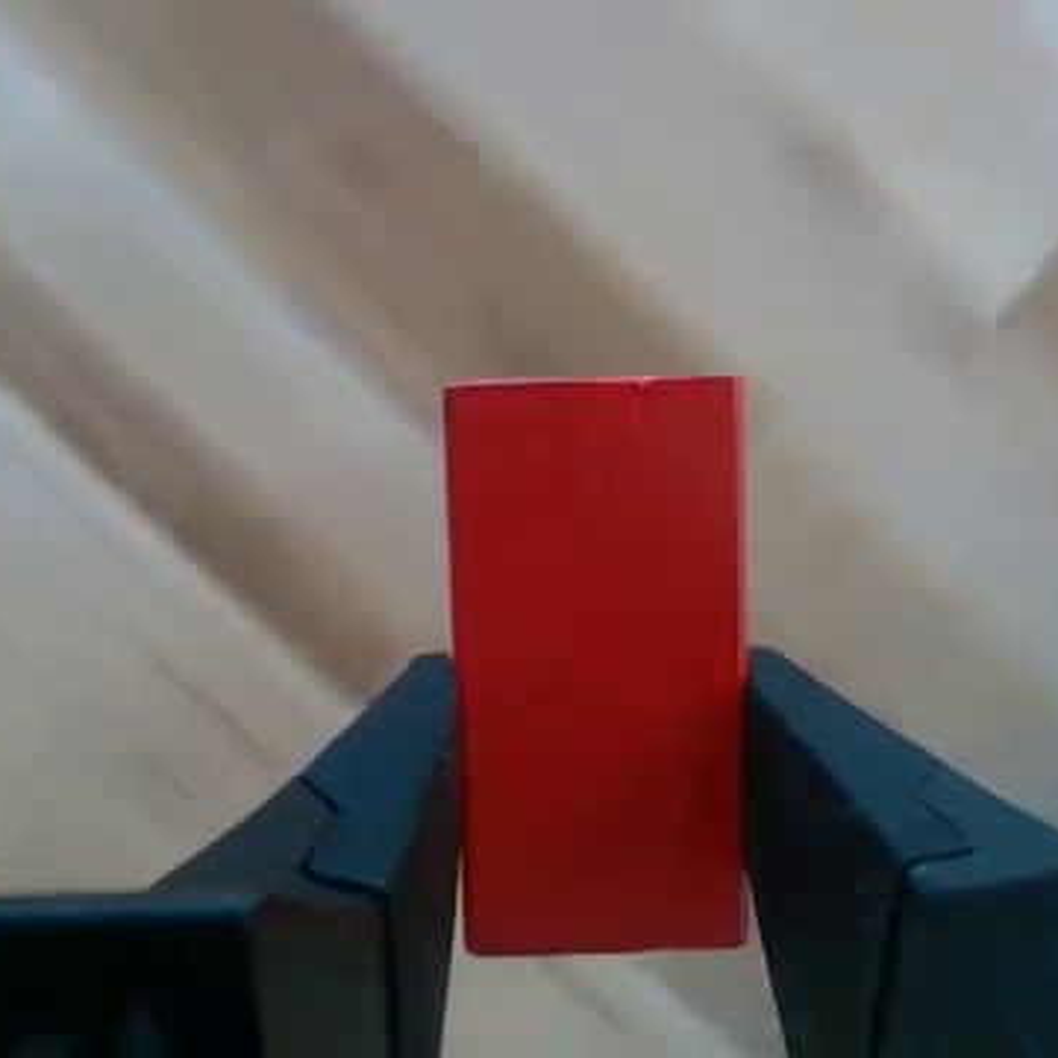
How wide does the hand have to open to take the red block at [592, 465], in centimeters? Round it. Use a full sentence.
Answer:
To fit around the red block at [592, 465], the fingers should spread 3 cm.
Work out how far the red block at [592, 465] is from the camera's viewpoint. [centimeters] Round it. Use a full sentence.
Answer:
In camera coordinates, the red block at [592, 465] has a depth of 9 cm.
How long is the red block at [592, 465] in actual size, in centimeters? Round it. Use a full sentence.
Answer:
Along its longest axis, the red block at [592, 465] measures 6 cm.
